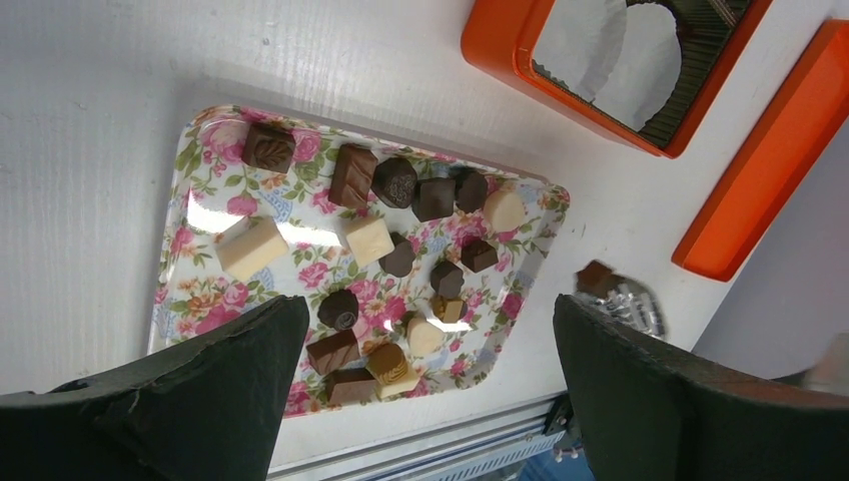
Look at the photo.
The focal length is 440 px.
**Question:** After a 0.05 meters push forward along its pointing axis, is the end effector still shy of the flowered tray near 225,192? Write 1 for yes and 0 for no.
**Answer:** 1

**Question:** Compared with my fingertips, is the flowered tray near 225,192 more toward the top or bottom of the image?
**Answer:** top

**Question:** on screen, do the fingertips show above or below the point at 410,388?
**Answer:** above

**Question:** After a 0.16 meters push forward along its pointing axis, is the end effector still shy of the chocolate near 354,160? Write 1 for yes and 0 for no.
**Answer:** 0

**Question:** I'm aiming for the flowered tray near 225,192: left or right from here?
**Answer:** left

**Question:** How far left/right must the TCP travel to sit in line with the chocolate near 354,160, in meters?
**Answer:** left by 0.043 meters

